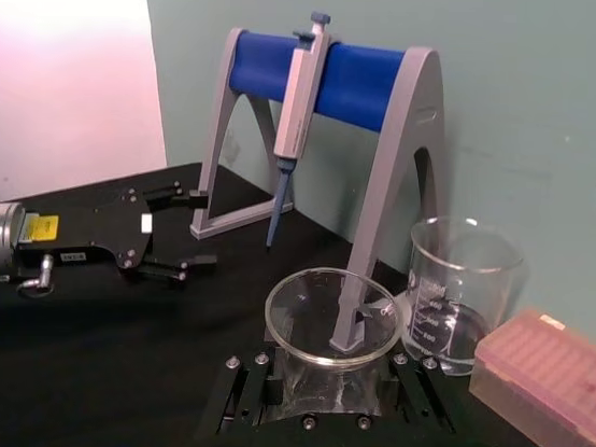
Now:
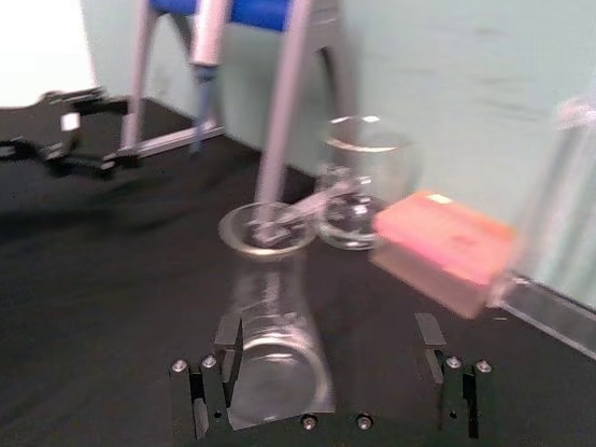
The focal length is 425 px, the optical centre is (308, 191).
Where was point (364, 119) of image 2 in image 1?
[460, 221]
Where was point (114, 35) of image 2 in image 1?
[188, 100]
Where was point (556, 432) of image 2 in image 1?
out of view
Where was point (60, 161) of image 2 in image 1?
[134, 269]
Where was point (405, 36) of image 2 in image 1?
[510, 133]
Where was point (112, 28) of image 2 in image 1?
[186, 94]
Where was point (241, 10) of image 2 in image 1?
[327, 100]
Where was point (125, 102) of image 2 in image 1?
[206, 197]
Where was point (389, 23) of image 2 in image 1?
[492, 117]
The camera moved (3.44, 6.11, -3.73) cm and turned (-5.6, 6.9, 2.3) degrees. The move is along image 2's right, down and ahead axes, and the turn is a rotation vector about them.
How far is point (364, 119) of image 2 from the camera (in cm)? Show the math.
Match in image 1: (460, 221)
Lens distortion: small
Corrected for the turn = (460, 221) rotated by (5.6, -6.9, -2.3) degrees = (404, 174)
Shift in y = 174 - 119 = 55 px
Pixels from centre = 174 - 191 = -17 px
Depth = (focal length * move down - pixels from centre * move ahead) / shift = (425 * 6.11 - (-17) * (-3.73)) / 55 = (2596.75 - 63.41) / 55 = 2533.34 / 55 = 46.1 cm
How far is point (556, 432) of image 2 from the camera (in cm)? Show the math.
Match in image 1: out of view, so can't triangulate
Estimated depth ≈ 27.9 cm
